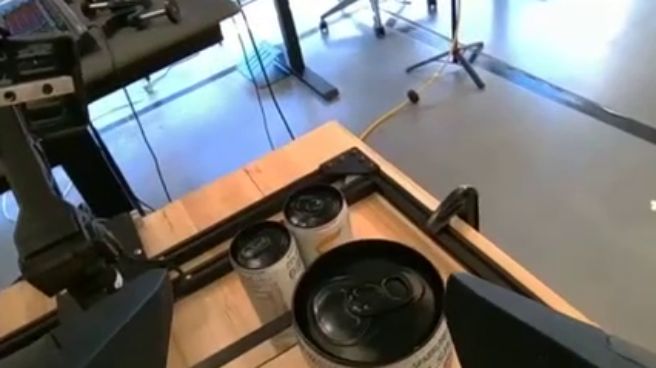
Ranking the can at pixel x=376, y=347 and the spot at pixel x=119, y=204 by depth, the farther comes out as the spot at pixel x=119, y=204.
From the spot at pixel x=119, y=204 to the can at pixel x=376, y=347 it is 94 cm.
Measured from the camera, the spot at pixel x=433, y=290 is 18 cm away.
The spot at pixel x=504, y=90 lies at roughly 226 cm from the camera.
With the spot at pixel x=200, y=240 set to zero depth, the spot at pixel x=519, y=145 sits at 133 cm.
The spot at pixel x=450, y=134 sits 210 cm from the camera.
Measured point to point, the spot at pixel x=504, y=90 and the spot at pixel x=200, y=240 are 192 cm apart.
